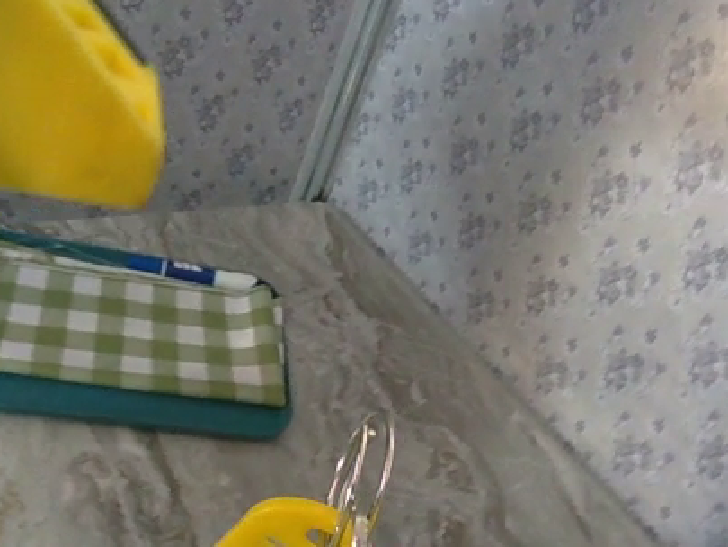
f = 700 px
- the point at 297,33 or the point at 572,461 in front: the point at 572,461
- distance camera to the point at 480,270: 81.3 cm
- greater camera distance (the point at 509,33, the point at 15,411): the point at 509,33
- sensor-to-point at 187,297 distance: 68.9 cm
